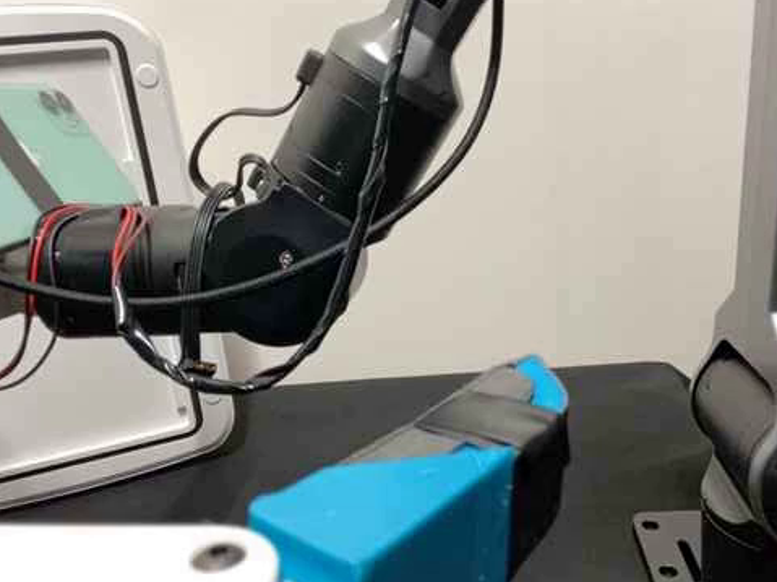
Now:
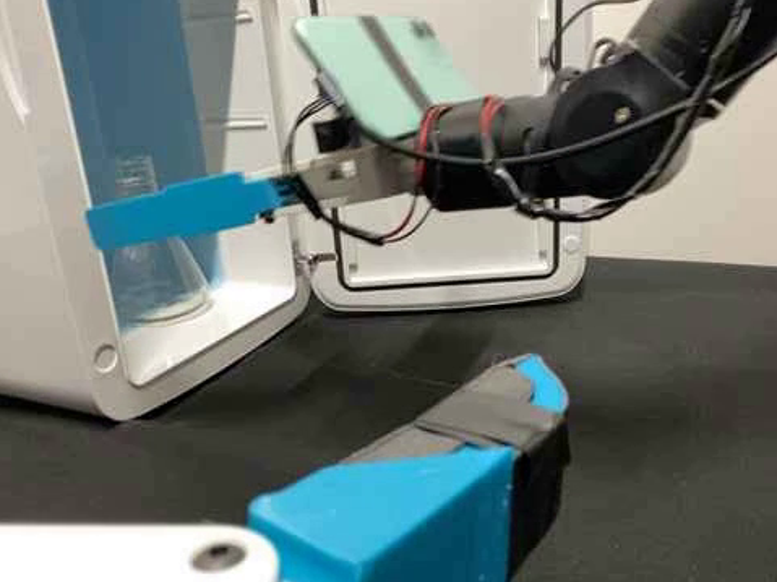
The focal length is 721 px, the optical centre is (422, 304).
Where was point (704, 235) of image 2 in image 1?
[370, 353]
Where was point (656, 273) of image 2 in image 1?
[324, 400]
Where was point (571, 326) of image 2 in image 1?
[212, 495]
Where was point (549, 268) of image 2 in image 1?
[192, 424]
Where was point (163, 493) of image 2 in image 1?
out of view
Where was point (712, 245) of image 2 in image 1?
[380, 361]
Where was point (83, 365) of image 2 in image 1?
out of view
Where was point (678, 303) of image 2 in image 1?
[337, 440]
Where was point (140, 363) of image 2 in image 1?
out of view
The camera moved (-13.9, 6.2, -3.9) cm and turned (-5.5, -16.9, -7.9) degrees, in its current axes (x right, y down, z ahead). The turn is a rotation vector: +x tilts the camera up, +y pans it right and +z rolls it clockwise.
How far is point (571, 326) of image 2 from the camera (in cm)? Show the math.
Same point in image 1: (212, 495)
Lens distortion: small
With the camera's turn undone = (212, 495) rotated by (5.5, 16.9, 7.9) degrees = (414, 401)
Shift in x = 414 − 571 = -157 px
Pixels from centre = 414 − 422 = -8 px
Depth = (focal length × move right − pixels from centre × move ahead) / shift = (721 × (-13.9) − (-8) × (-3.9)) / (-157) = (-10021.9 − 31.2) / (-157) = -10053.1 / (-157) = 64.0 cm
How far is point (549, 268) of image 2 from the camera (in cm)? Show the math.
Same point in image 1: (192, 424)
Lens distortion: small
With the camera's turn undone = (192, 424) rotated by (5.5, 16.9, 7.9) degrees = (404, 333)
Shift in x = 404 − 549 = -145 px
Pixels from centre = 404 − 422 = -18 px
Depth = (focal length × move right − pixels from centre × move ahead) / shift = (721 × (-13.9) − (-18) × (-3.9)) / (-145) = (-10021.9 − 70.2) / (-145) = -10092.1 / (-145) = 69.6 cm
